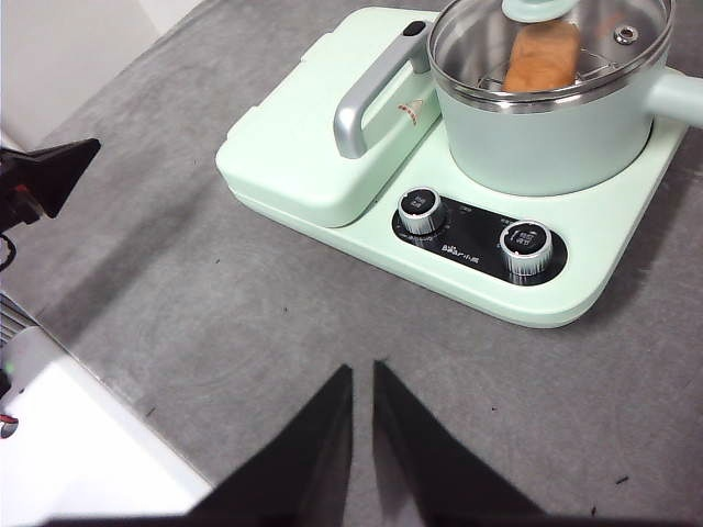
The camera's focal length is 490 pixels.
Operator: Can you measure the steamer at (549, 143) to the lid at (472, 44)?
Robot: Straight line: 10.3 centimeters.
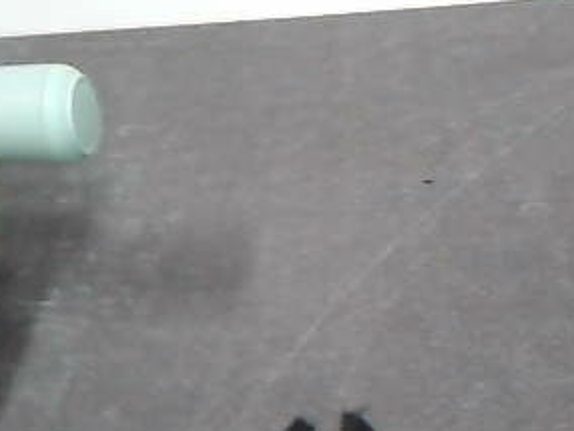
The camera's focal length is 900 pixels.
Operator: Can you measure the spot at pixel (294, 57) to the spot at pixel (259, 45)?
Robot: Straight line: 3.9 centimeters.
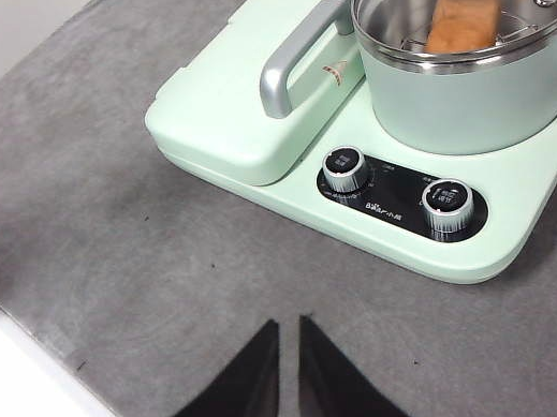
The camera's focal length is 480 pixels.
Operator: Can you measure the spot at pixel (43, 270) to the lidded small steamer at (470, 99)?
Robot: Straight line: 44.3 centimeters.
